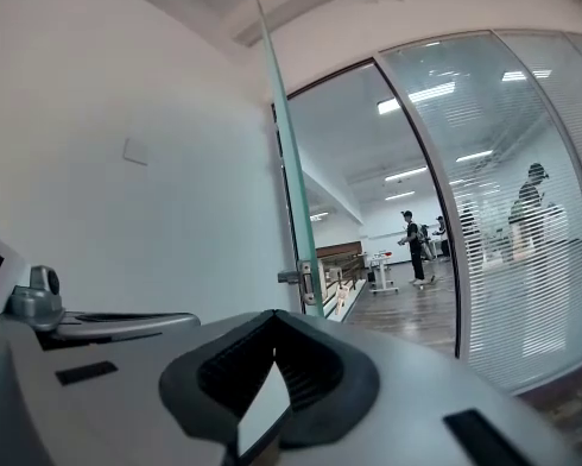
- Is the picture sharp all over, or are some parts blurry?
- Some parts are blurry, especially the gripper close to the camera.
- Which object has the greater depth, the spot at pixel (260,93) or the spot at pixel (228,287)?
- The spot at pixel (260,93).
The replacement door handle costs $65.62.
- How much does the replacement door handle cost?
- $65.62
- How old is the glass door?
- I can't tell the door's age from a photo.
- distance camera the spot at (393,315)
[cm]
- 225.6 centimetres.
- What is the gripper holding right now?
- Nothing that can be seen.
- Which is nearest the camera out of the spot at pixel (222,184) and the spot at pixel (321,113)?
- The spot at pixel (222,184).
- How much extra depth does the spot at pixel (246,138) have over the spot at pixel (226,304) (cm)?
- 30.0 centimetres.
